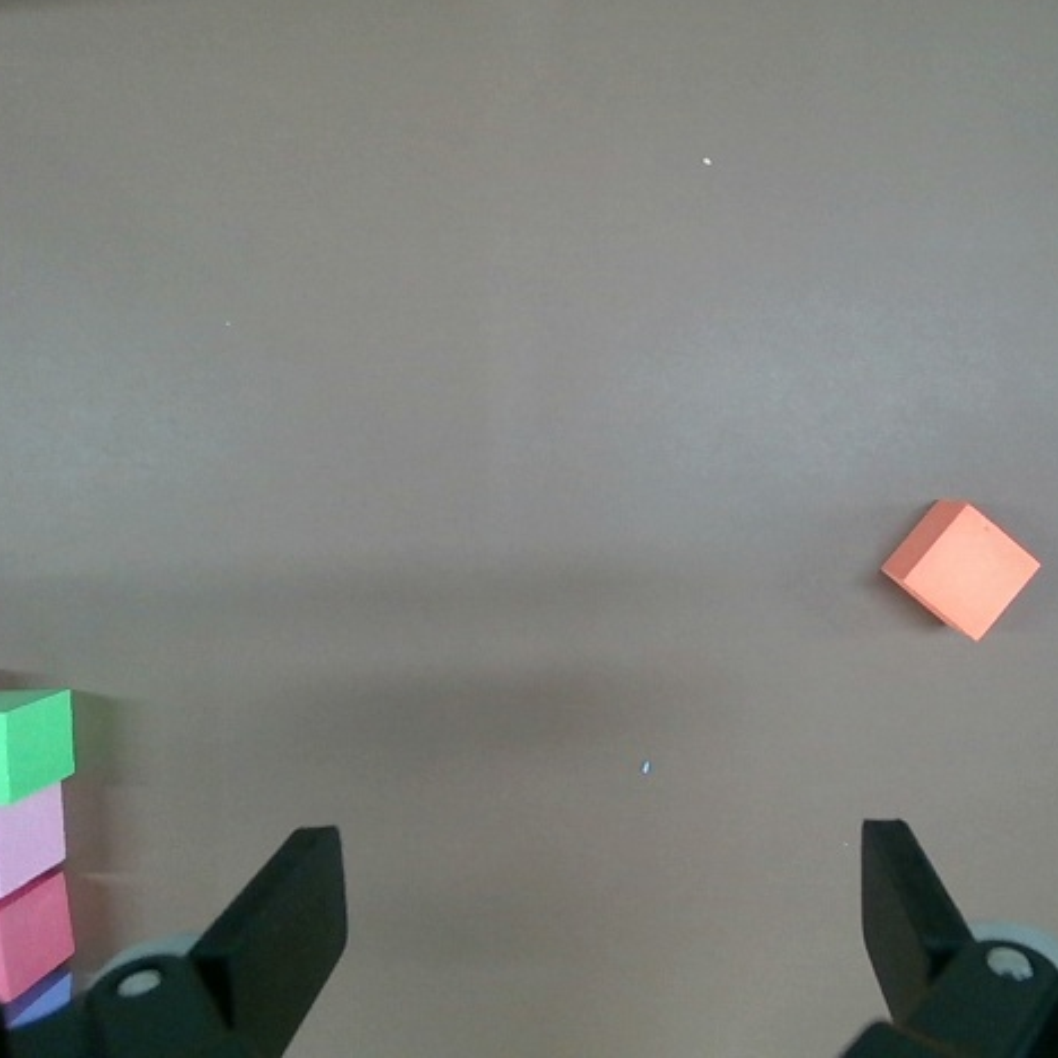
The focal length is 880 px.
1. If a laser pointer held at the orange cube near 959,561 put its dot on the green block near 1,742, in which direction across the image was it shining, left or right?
left
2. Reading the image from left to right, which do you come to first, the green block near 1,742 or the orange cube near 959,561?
the green block
